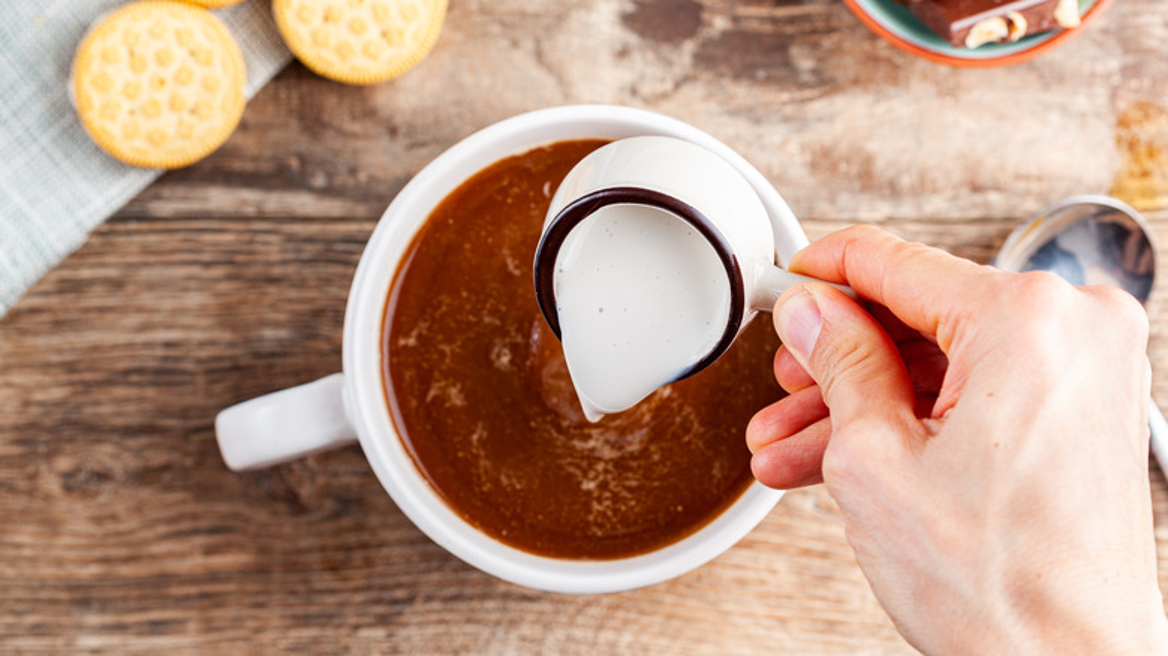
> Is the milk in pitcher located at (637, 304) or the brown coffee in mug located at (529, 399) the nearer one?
milk in pitcher
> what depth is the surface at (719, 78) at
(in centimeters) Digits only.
41.2
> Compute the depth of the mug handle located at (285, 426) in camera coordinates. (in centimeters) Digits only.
35.0
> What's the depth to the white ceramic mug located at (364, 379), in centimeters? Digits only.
34.8
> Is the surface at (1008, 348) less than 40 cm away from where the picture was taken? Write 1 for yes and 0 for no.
1
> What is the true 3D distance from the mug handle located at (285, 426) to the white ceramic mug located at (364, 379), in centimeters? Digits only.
2.4
